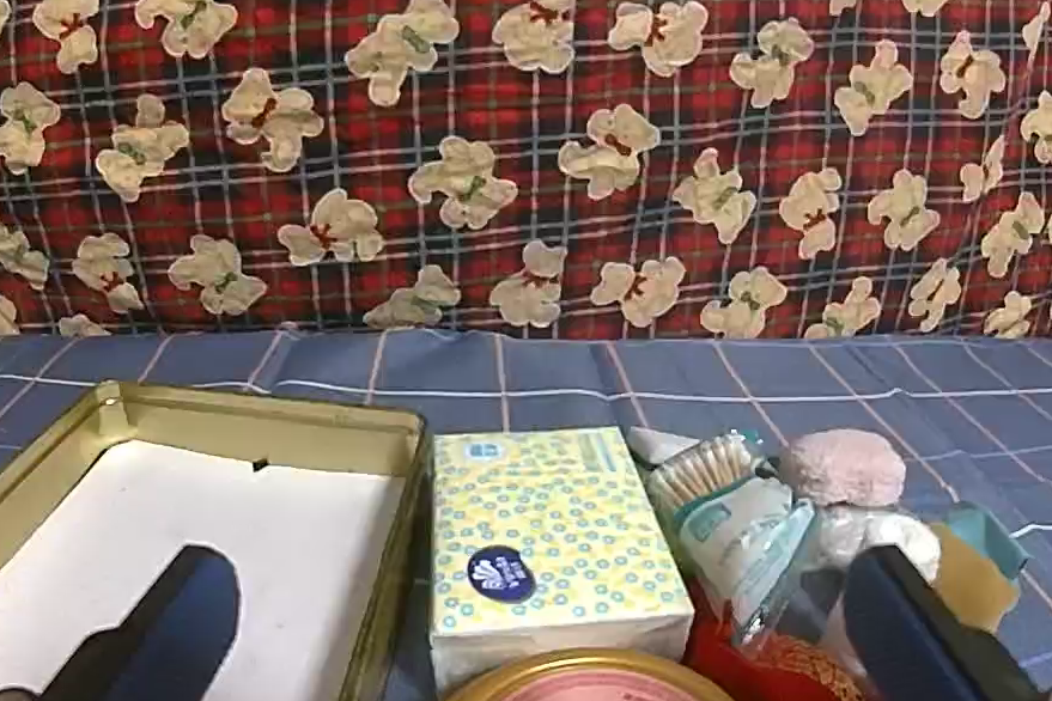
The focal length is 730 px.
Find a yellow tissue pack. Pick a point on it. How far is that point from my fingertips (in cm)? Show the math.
Where the fingertips would meet: pixel (536, 533), depth ≈ 13.1 cm
Yellow tissue pack: pixel (546, 543), depth ≈ 26.9 cm
Ahead = object depth - fingertip depth = 26.9 - 13.1 = 13.8 cm
Right of the fingertips ≈ 0.3 cm
Down from the fingertips ≈ 4.1 cm
Total distance = sqrt(ahead^2 + right^2 + down^2) = sqrt(13.8^2 + 0.3^2 + 4.1^2) = 14.4 cm
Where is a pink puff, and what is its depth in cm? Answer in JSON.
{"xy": [840, 469], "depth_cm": 35.4}
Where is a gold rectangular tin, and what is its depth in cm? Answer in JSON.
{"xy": [273, 418], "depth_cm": 36.7}
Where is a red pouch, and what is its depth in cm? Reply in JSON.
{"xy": [785, 686], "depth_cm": 21.0}
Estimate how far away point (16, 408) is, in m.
0.41
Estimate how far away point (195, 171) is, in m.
0.48
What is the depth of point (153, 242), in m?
0.50
